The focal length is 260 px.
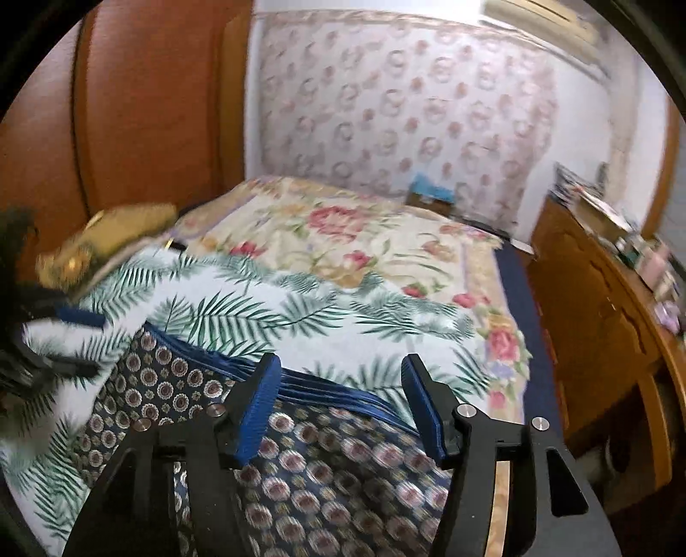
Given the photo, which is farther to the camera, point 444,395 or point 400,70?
point 400,70

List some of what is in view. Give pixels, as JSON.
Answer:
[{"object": "garment", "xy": [325, 462]}, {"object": "wooden panel", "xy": [142, 112]}]

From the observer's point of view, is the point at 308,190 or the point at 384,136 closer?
the point at 308,190

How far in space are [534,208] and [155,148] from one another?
2297 mm

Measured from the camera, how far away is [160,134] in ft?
2.343

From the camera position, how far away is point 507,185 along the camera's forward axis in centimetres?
146.7

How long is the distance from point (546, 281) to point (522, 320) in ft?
3.065

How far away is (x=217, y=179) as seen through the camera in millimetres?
1140

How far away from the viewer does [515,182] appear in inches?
56.26

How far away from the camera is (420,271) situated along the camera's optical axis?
0.859 meters

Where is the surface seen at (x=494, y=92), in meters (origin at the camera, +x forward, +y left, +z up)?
(1.121, -1.007, 1.310)

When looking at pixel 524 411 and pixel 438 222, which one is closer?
pixel 524 411

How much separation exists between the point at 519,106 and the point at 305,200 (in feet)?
5.094

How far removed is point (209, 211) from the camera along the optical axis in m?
1.021

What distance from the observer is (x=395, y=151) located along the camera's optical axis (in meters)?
1.624

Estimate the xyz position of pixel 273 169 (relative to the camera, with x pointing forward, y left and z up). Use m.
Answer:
(1.969, 0.544, 1.023)

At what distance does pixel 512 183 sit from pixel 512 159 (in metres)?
0.179

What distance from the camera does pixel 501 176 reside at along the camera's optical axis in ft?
4.756
